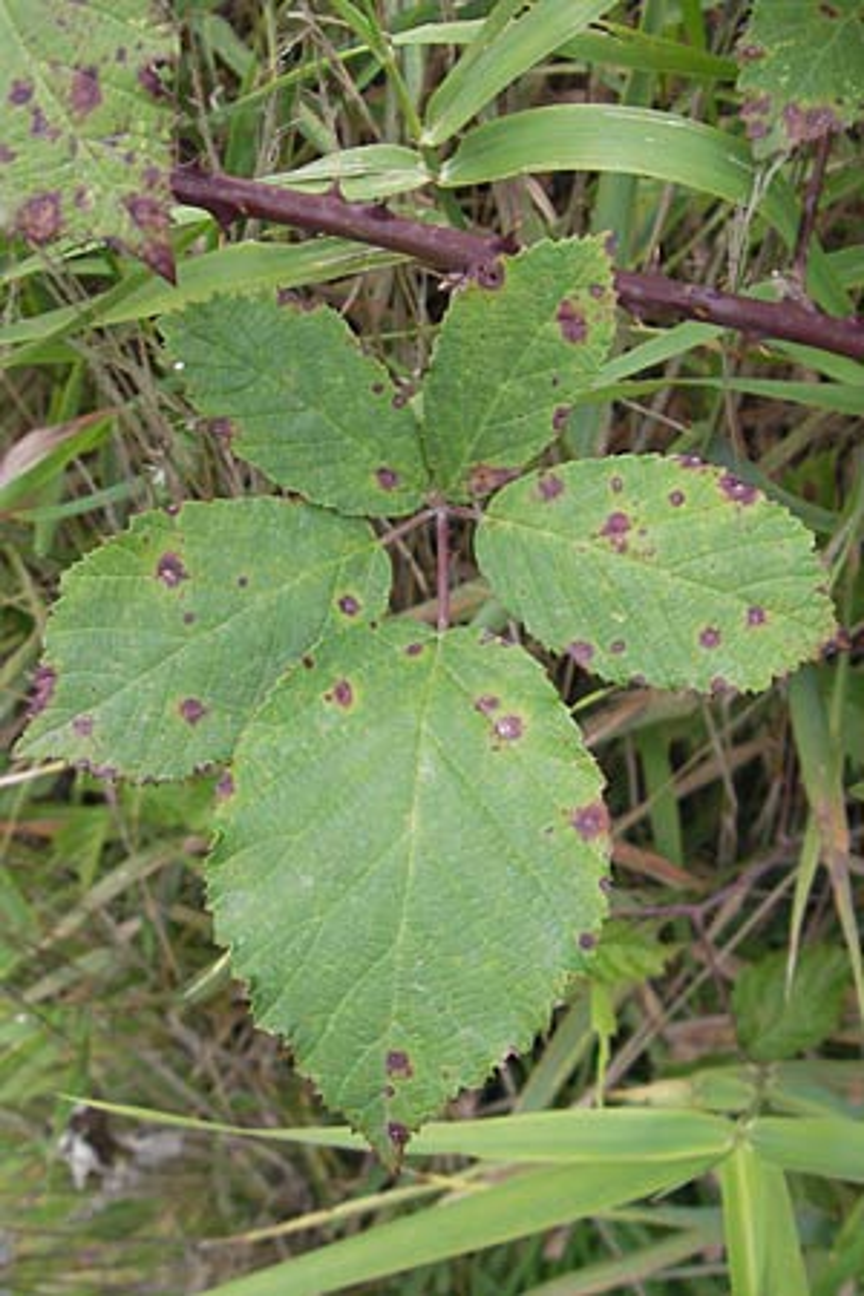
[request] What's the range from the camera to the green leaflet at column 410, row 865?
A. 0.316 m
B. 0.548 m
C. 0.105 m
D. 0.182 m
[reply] A. 0.316 m
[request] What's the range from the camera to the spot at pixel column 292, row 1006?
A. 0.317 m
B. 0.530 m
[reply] A. 0.317 m
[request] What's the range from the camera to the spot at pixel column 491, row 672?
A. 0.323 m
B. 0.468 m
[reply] A. 0.323 m
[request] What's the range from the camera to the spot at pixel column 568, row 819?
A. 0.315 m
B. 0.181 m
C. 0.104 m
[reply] A. 0.315 m
